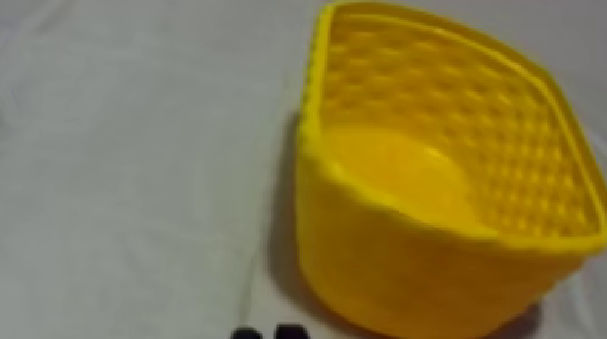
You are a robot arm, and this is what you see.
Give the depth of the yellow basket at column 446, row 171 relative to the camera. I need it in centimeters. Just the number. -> 45.9
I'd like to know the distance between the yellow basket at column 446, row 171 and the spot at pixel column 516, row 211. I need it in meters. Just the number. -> 0.078
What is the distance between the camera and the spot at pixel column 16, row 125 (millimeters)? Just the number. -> 384
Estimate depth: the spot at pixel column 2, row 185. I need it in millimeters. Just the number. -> 341
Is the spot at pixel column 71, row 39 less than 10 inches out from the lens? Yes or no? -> no
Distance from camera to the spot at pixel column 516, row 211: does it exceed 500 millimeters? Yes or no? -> no
